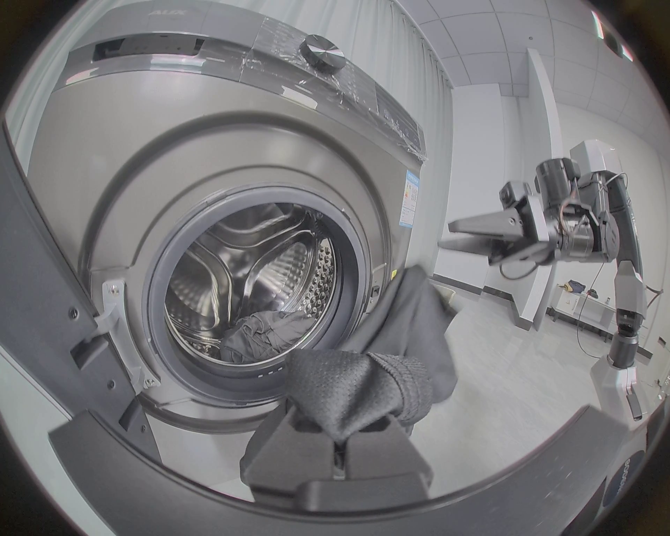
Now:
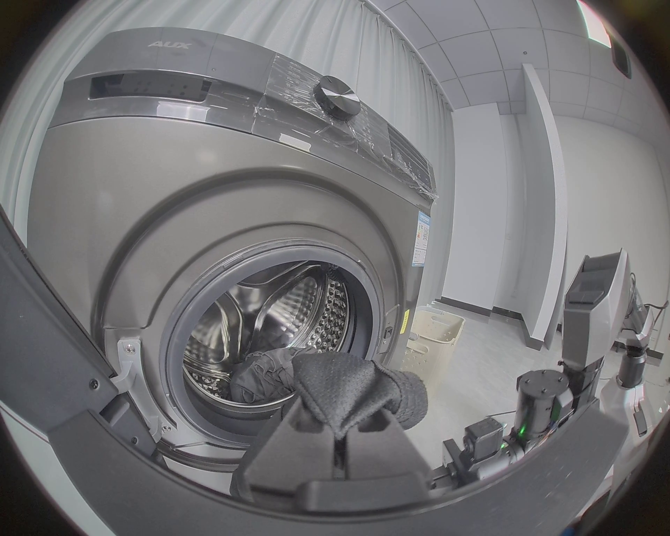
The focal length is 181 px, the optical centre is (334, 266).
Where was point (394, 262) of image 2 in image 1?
[381, 218]
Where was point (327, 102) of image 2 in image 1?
[313, 56]
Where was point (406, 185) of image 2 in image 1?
[393, 142]
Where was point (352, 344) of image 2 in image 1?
[339, 304]
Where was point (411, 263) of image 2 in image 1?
[398, 222]
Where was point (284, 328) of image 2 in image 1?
[274, 294]
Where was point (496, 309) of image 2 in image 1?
[487, 289]
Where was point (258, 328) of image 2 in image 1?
[247, 293]
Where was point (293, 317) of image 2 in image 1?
[283, 284]
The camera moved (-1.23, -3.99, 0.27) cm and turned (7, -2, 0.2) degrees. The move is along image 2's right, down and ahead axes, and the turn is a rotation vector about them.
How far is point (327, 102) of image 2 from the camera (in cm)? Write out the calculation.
In image 1: (313, 56)
Lens distortion: too large to triangulate
Estimated depth ≈ 15.0 cm
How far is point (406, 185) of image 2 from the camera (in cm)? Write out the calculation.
In image 1: (393, 142)
Lens distortion: too large to triangulate
Estimated depth ≈ 28.4 cm
